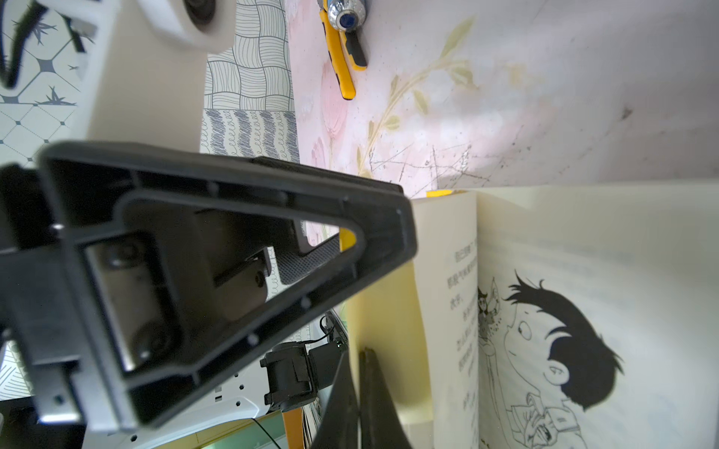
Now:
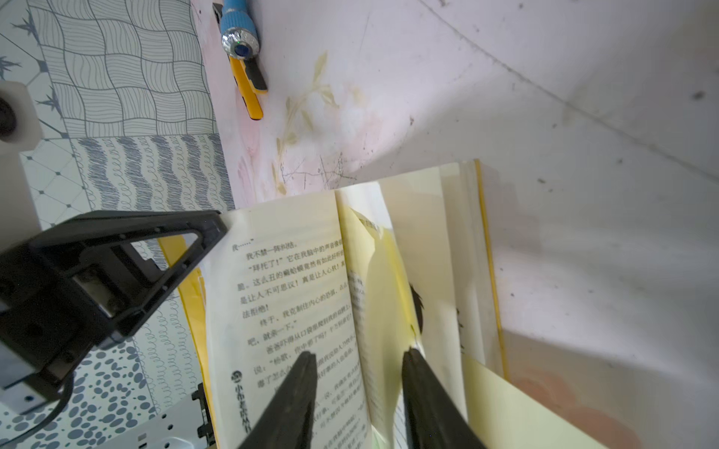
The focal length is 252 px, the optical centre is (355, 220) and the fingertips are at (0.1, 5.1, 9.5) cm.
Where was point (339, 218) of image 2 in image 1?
[478, 226]
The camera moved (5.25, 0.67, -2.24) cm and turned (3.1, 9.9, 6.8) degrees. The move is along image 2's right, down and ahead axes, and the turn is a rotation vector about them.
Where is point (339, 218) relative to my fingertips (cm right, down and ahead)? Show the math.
In image 1: (478, 226)
Lens distortion: small
Without the rotation = (478, 226) rotated by (-3.1, -9.9, -6.8) degrees = (429, 228)
Parallax in x = 429 - 339 = 90 px
Pixels from centre = 429 - 355 = 74 px
Depth = (focal length * move right - pixels from centre * move ahead) / parallax = (252 * 5.25 - 74 * (-2.24)) / 90 = (1323 - (-165.76)) / 90 = 1488.76 / 90 = 16.5 cm
Right of the camera = (x - centre x) * depth / focal length = (339 - 355) * 16.5 / 252 = -1.0 cm
Down from the camera = (y - centre y) * depth / focal length = (218 - 220) * 16.5 / 252 = -0.1 cm
From the fingertips = (right, down, depth) - fingertips = (-1.0, -0.1, 16.5) - (0.1, 5.1, 9.5) = (-1.1, -5.2, 7.0) cm
Between the fingers? no
